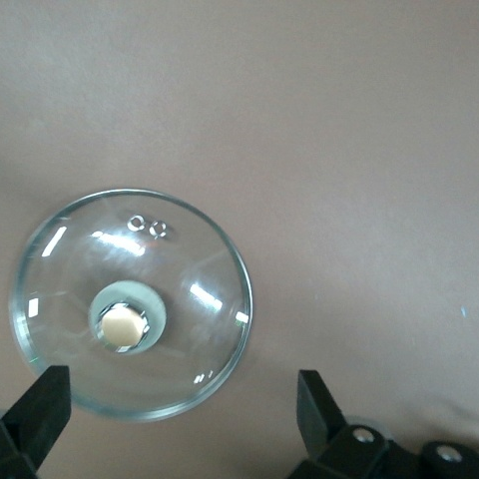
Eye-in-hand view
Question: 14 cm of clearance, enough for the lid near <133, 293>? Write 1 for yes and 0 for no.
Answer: 0

